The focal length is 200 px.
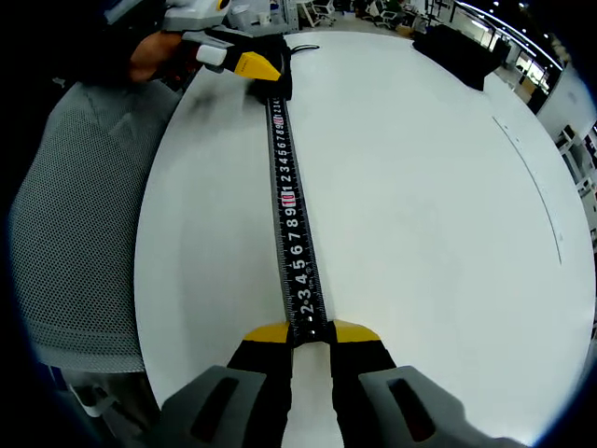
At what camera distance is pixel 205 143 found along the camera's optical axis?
195mm

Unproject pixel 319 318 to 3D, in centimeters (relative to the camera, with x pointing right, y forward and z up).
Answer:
(0.8, 11.4, -5.6)

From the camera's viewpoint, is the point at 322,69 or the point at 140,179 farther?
the point at 322,69

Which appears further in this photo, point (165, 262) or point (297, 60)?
point (297, 60)

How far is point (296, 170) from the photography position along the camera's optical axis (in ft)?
0.53

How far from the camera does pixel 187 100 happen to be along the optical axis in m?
0.25

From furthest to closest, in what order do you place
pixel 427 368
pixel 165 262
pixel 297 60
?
pixel 297 60 > pixel 165 262 > pixel 427 368

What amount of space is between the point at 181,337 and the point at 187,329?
12mm

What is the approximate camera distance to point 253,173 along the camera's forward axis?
0.563 feet

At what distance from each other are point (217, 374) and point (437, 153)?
250mm

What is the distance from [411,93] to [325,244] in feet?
0.87

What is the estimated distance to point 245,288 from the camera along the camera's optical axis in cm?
13.7

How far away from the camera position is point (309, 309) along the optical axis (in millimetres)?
117

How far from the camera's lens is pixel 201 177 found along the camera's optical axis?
0.578 feet

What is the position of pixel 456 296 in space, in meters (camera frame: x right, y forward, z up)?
(0.124, 0.122, -0.056)

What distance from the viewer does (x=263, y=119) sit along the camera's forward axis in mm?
199

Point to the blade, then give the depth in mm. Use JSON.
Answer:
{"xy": [291, 202], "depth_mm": 149}

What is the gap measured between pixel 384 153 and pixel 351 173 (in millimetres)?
45
